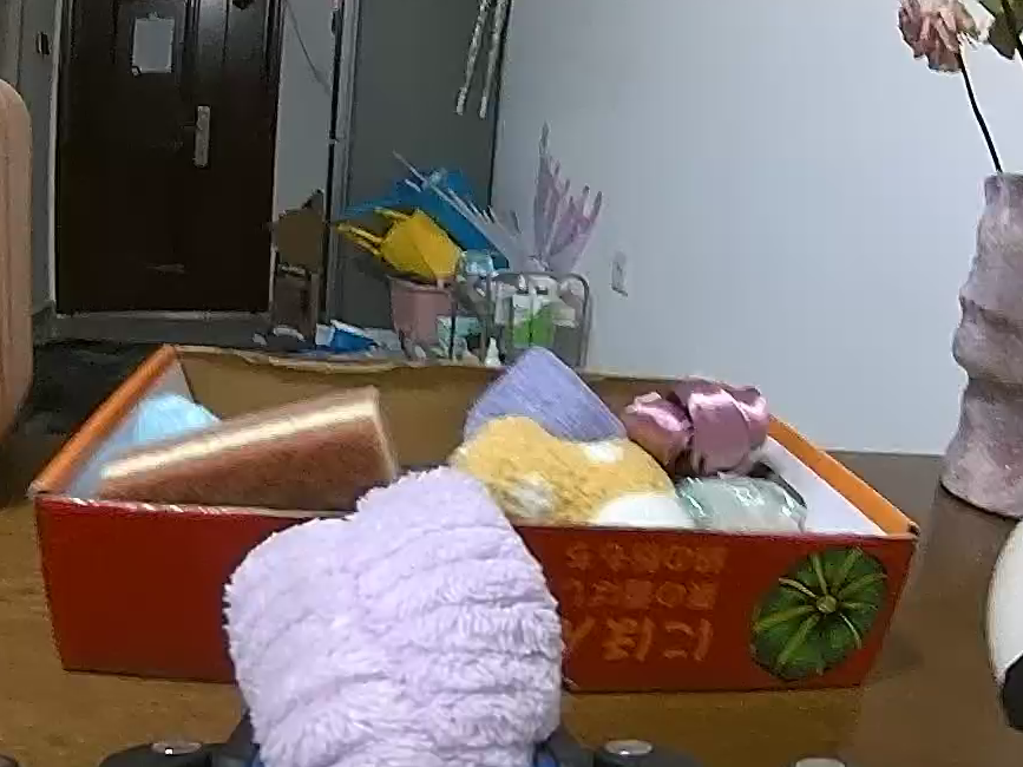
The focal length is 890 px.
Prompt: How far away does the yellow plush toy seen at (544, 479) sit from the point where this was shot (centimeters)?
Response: 37 cm

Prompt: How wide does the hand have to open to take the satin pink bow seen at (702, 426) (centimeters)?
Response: 4 cm

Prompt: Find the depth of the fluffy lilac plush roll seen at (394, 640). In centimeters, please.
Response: 11 cm

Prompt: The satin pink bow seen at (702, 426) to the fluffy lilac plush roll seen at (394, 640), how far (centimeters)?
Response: 29 cm

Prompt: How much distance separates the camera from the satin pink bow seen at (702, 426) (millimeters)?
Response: 371 mm

